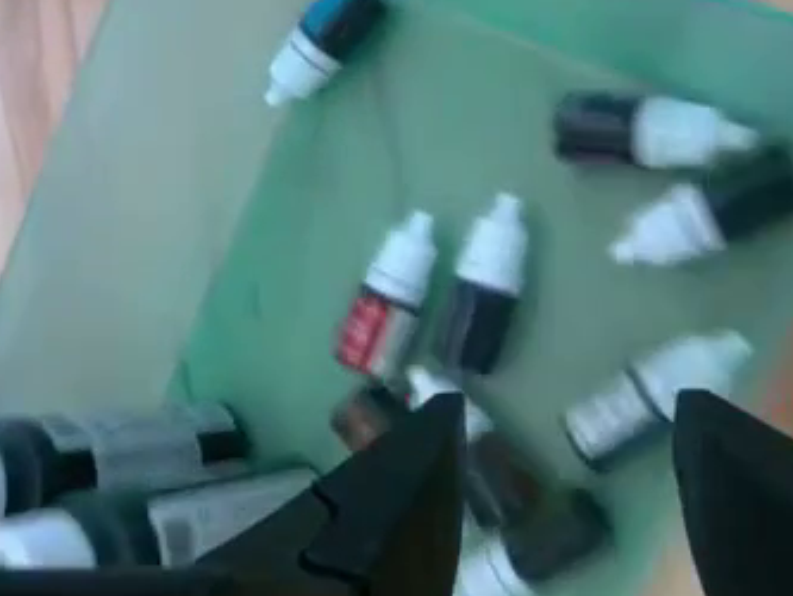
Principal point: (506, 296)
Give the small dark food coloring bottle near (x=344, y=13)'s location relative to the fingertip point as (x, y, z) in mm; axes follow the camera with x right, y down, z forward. [-58, -103, 121]
